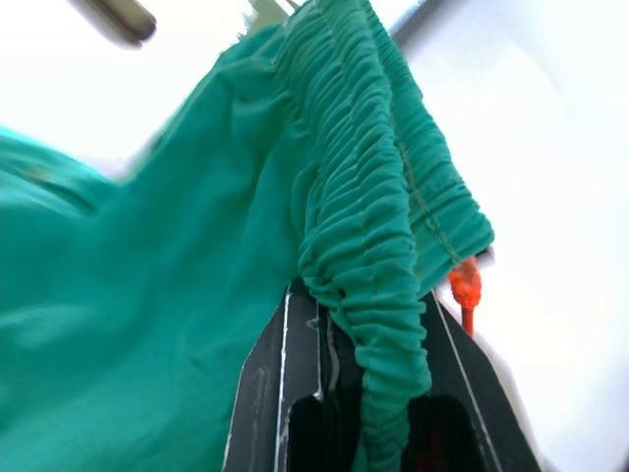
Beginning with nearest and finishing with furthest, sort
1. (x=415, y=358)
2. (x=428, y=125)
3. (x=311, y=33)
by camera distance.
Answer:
1. (x=415, y=358)
2. (x=428, y=125)
3. (x=311, y=33)

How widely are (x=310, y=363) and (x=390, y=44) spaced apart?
0.076 metres

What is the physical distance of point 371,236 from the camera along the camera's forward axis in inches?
2.69

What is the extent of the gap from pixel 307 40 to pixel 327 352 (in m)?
0.084

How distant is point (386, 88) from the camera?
0.084 metres

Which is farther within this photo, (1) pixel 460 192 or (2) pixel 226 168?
(2) pixel 226 168

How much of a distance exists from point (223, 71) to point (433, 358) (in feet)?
0.355

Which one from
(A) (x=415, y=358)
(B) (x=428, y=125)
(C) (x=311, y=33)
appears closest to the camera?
(A) (x=415, y=358)

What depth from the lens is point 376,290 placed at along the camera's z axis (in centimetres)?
6.6

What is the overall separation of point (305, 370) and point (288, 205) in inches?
2.28

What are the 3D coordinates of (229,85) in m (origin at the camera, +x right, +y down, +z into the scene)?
(-0.028, -0.048, 0.124)

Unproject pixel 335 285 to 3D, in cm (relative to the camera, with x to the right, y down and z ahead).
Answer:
(0.4, 1.0, 7.1)

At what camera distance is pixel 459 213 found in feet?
0.227

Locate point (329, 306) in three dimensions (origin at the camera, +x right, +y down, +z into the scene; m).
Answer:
(0.003, 0.013, 0.071)

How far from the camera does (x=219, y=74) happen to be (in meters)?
0.124

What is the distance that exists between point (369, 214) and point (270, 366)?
0.103 ft

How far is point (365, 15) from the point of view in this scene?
9.6 centimetres

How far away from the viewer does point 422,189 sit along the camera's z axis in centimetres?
7.4

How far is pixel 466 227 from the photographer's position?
0.068m

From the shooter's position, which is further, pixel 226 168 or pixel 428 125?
pixel 226 168

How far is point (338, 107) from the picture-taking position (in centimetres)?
9.0
